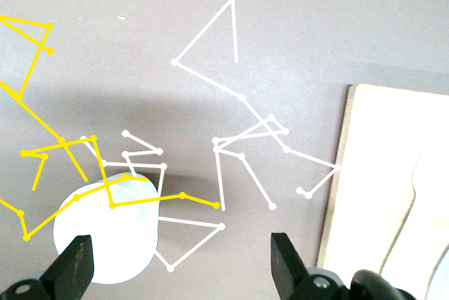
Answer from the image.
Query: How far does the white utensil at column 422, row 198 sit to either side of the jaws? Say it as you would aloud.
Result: Two hundred twenty millimetres to the right
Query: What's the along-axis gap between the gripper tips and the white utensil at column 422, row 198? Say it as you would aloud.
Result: One hundred fourteen millimetres
